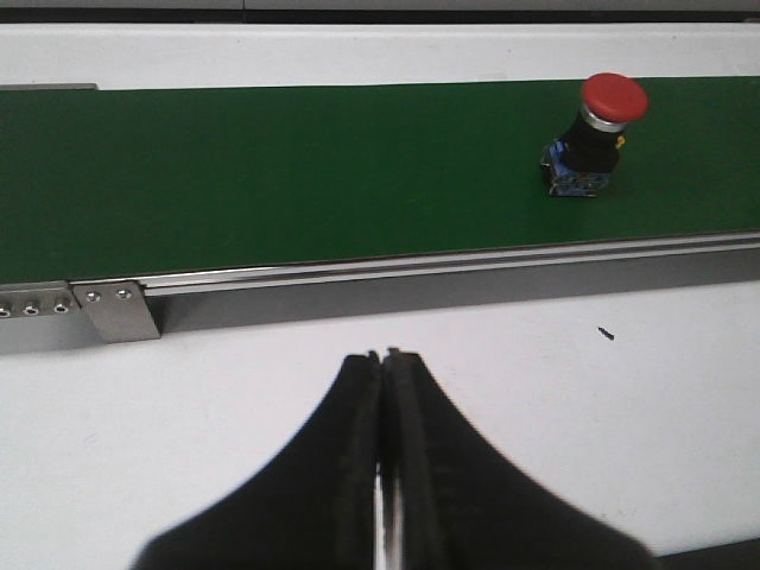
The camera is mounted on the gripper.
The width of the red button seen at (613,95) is 3.6 centimetres.
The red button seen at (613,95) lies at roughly 33.3 centimetres from the camera.
